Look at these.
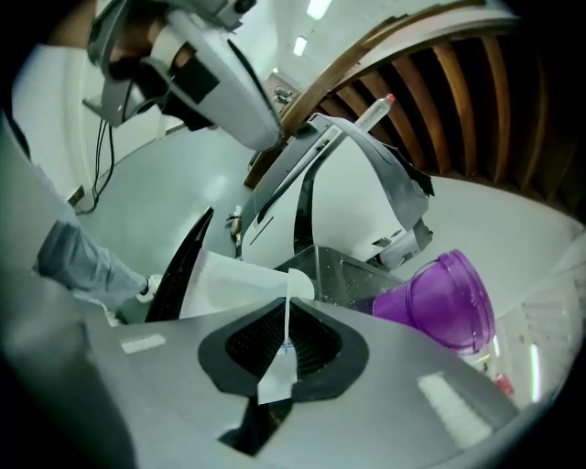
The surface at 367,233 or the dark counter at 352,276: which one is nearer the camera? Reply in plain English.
The dark counter at 352,276 sits closer.

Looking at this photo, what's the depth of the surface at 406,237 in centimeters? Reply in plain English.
That's 75.4 cm.

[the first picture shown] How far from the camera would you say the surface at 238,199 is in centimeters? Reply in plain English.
I'd estimate 156.5 cm.

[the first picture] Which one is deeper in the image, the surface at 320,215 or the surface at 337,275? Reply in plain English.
The surface at 320,215 is the farther one.

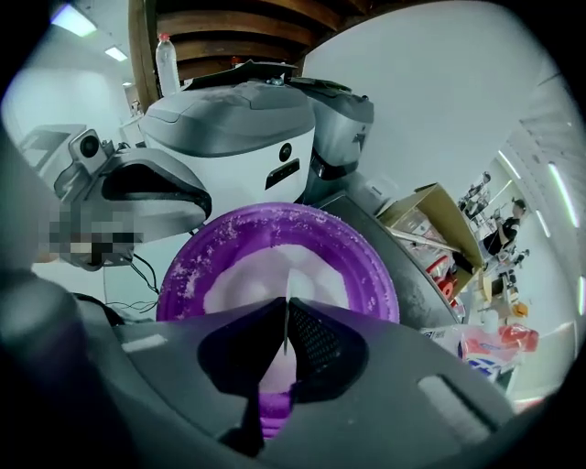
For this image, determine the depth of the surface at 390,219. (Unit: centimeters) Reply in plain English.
It's about 55.8 cm away.

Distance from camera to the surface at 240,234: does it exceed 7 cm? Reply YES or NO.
YES

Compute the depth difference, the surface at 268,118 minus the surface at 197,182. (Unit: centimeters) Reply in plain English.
The surface at 268,118 is 15.7 cm farther back.

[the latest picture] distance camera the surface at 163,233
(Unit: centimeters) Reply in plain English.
7.4 cm.

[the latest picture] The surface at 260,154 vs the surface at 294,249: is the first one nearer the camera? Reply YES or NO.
NO

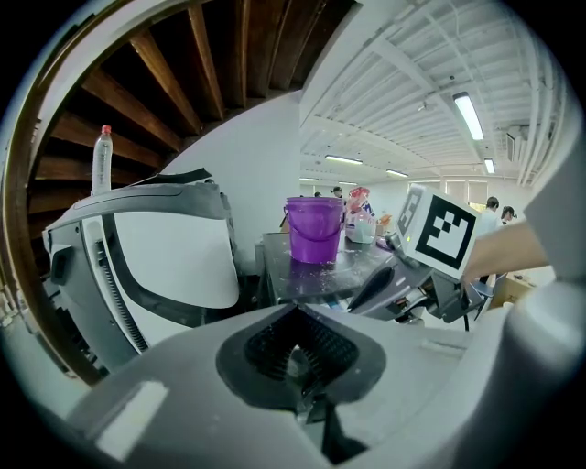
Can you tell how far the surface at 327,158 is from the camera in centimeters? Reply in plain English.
325.0 cm, roughly.

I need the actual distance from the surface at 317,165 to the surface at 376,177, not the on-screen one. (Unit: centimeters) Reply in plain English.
It comes to 240.0 cm.

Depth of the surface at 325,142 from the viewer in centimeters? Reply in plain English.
Depth: 285.0 cm.

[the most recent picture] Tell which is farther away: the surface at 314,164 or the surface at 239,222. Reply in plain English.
The surface at 314,164, by depth.

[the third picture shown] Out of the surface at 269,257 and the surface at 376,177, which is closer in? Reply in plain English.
The surface at 269,257 sits closer.

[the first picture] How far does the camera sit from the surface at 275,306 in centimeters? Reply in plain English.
Close to 9.3 cm.

